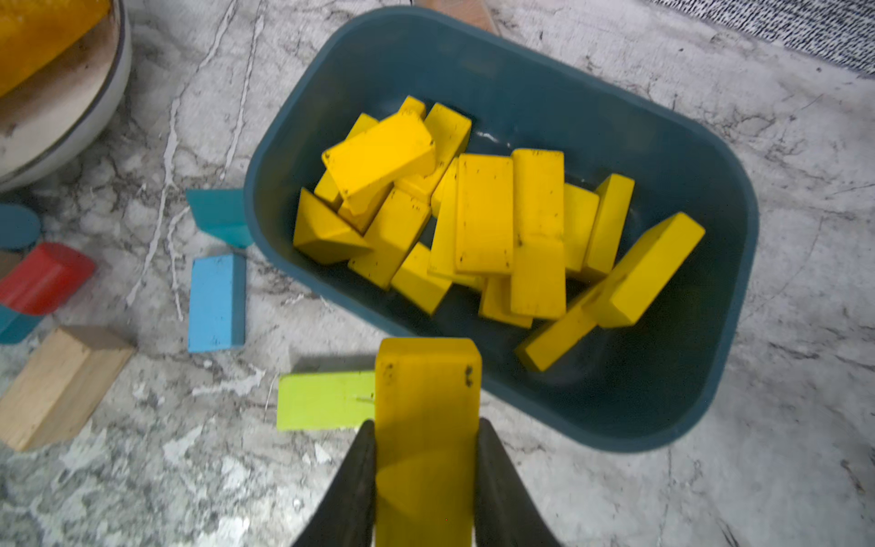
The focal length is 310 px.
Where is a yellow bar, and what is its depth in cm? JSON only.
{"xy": [426, 424], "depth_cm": 7.9}
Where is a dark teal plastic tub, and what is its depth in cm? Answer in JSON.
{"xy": [627, 392], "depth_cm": 16.8}
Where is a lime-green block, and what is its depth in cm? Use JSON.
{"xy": [323, 399], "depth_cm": 18.4}
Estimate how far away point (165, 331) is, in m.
0.21
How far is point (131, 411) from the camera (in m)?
0.20
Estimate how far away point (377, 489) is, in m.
0.08
